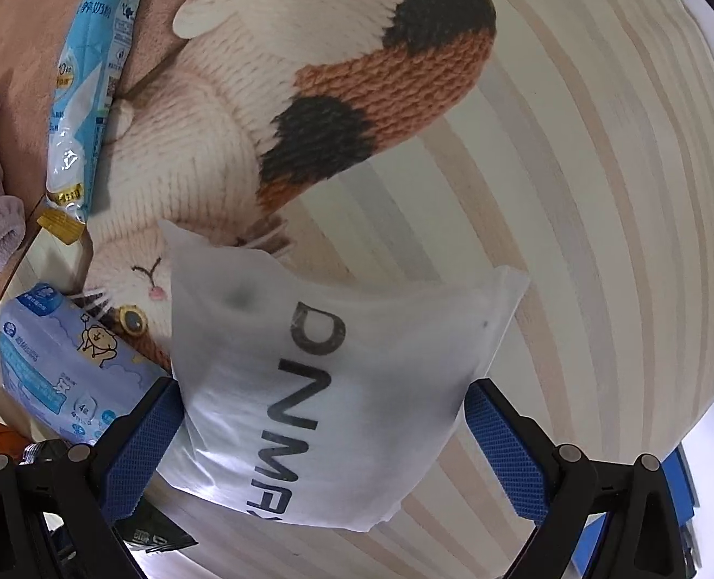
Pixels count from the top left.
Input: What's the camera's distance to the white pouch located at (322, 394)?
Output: Roughly 99 mm
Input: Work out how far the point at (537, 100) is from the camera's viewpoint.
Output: Roughly 112 mm
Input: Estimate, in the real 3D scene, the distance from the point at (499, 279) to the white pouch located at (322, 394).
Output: Roughly 83 mm
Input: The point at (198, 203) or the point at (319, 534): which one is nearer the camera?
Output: The point at (198, 203)
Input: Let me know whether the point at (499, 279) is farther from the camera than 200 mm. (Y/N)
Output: N
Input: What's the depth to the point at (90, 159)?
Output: Roughly 95 mm
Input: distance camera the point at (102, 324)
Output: Roughly 127 mm
